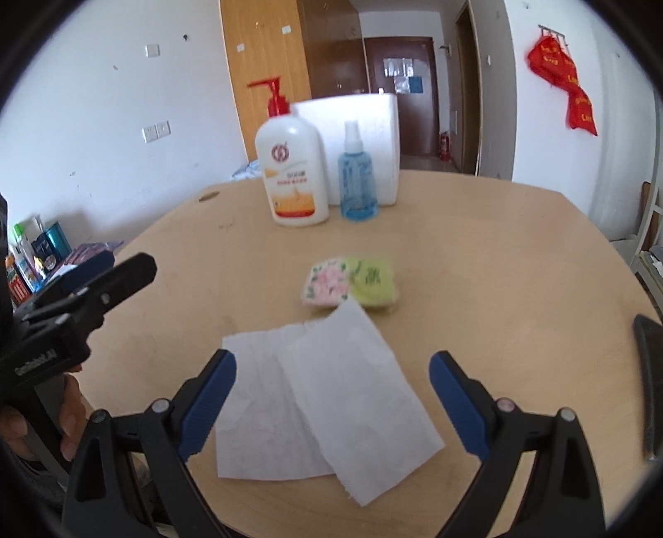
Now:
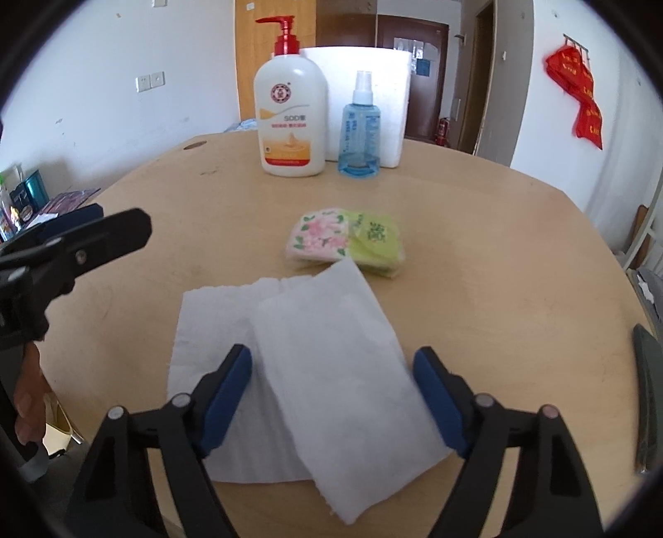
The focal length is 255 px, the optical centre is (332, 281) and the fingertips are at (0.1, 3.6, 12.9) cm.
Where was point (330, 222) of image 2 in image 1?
[335, 271]
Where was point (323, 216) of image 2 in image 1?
[328, 266]
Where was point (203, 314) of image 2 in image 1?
[241, 356]
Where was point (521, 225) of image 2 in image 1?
[513, 242]
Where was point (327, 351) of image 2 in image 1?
[337, 379]
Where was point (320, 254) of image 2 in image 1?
[327, 302]
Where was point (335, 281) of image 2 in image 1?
[343, 319]
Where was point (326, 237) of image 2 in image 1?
[332, 285]
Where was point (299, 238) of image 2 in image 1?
[310, 288]
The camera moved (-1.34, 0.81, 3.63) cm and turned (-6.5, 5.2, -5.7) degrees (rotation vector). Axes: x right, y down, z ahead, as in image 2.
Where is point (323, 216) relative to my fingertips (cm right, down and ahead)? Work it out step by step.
Same point in image 1: (328, 266)
Lens distortion: too large to triangulate
Depth ≈ 17.8 cm
Right of the camera ≈ -0.7 cm
Down from the camera ≈ -4.7 cm
From the fingertips = (right, down, depth) − fingertips = (-0.7, -4.7, 17.8) − (0.1, 3.6, 12.9) = (-0.8, -8.3, 4.9) cm
Between the fingers? no
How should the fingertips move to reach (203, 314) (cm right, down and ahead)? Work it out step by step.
Same point in image 1: (241, 356)
Lens distortion: too large to triangulate
Depth ≈ 13.9 cm
Right of the camera ≈ -7.8 cm
Down from the camera ≈ 2.0 cm
From the fingertips = (right, down, depth) − fingertips = (-7.8, 2.0, 13.9) − (0.1, 3.6, 12.9) = (-7.9, -1.6, 1.0) cm
Between the fingers? no
